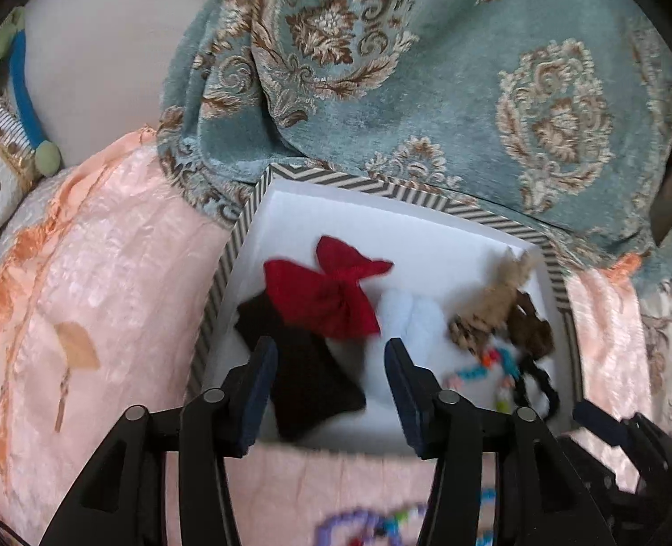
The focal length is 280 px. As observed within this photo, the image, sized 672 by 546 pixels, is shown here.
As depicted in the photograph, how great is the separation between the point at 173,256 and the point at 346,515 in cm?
24.7

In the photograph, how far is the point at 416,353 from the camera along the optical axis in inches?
6.56

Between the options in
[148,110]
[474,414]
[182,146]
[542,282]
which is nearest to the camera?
[474,414]

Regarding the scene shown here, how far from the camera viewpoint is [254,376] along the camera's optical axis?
8.5cm

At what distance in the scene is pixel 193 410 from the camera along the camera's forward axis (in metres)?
0.065

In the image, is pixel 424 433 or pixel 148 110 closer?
pixel 424 433

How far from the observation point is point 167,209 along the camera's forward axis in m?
0.242

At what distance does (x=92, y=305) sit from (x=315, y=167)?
24.7 cm

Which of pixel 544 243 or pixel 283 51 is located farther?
pixel 544 243

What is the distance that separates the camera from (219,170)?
0.815 feet

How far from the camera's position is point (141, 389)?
137 mm

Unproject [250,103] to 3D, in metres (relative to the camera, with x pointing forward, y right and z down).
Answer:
(0.227, -0.083, -0.169)

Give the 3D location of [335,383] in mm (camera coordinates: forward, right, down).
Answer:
(152, 0, 64)

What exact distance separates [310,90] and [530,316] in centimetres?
31.4

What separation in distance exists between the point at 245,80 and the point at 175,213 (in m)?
0.150

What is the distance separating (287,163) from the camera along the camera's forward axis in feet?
0.790

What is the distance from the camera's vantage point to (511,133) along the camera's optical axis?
9.39 inches
